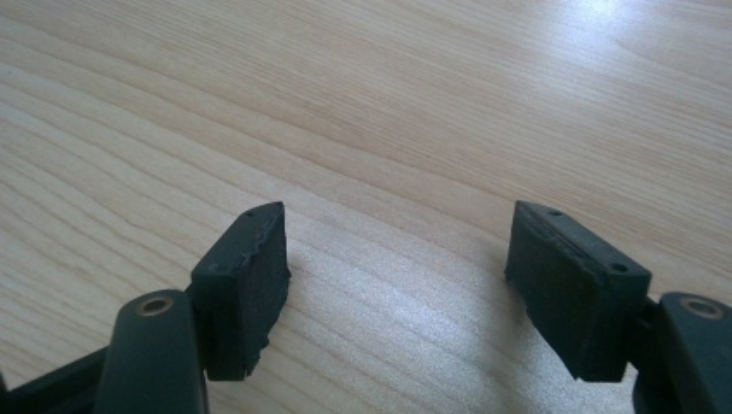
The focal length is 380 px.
Depth-wise, pixel (x=242, y=30) or pixel (x=318, y=294): which comes first?
a. pixel (x=318, y=294) b. pixel (x=242, y=30)
a. pixel (x=318, y=294)
Calculate the distance from pixel (x=197, y=109) to pixel (x=594, y=119).
a. 14.7 centimetres b. 8.2 centimetres c. 47.8 centimetres d. 26.5 centimetres
a. 14.7 centimetres
depth of pixel (x=553, y=166)
a. 12.6 centimetres b. 6.7 centimetres c. 23.7 centimetres d. 3.5 centimetres
a. 12.6 centimetres
What's the range from the camera to pixel (x=109, y=52)?
a. 15.9 centimetres b. 32.1 centimetres c. 64.5 centimetres
a. 15.9 centimetres
Checking: how far is pixel (x=197, y=109) from my camera right now?
a. 14.2 centimetres b. 7.9 centimetres c. 25.4 centimetres d. 45.5 centimetres
a. 14.2 centimetres
Is pixel (x=548, y=233) more distant from the camera than 10 centimetres?
a. Yes b. No
b. No
